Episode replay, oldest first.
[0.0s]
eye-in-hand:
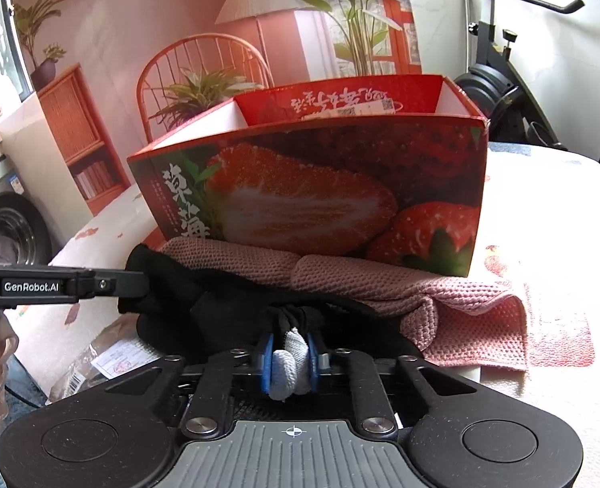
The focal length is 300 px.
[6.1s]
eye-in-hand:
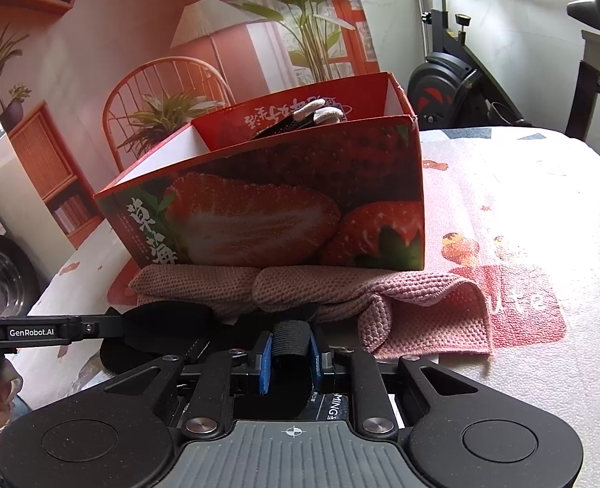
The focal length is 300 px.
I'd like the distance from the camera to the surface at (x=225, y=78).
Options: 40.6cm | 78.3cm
78.3cm
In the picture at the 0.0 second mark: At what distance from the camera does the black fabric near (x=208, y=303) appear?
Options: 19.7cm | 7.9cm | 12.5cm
19.7cm
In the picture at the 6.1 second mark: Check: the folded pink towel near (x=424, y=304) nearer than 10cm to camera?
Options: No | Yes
No
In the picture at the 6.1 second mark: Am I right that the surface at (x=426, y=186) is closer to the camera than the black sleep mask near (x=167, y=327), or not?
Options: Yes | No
No
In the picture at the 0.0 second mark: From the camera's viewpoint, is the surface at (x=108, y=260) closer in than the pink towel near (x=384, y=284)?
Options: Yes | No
No
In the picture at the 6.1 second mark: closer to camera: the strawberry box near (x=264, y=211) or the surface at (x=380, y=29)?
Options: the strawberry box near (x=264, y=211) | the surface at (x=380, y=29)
the strawberry box near (x=264, y=211)
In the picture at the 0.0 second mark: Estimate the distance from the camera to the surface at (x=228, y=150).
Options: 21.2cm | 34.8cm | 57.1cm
21.2cm
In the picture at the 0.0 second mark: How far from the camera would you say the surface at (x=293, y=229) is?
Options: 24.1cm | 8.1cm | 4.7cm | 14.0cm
24.1cm
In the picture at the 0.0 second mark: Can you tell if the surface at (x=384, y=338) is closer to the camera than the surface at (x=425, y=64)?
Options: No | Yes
Yes
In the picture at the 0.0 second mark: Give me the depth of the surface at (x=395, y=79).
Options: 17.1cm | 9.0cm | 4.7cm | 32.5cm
32.5cm
